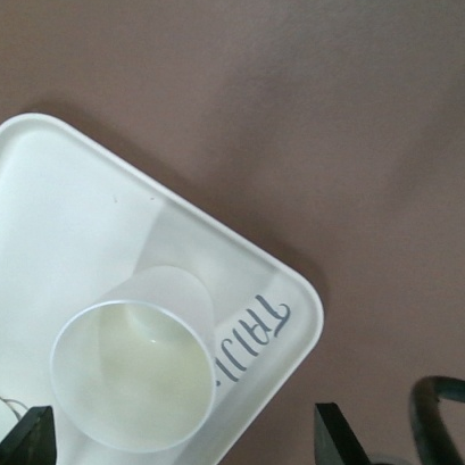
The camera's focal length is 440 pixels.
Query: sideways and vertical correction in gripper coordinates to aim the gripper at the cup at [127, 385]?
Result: It's 3.4 cm left and 2.0 cm down.
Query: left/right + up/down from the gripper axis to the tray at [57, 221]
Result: You'd move 8.2 cm left and 6.5 cm up.
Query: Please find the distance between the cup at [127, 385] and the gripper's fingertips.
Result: Around 7.9 cm, I'd say.
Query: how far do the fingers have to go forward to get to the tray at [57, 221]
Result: 11.1 cm from the fingertips.
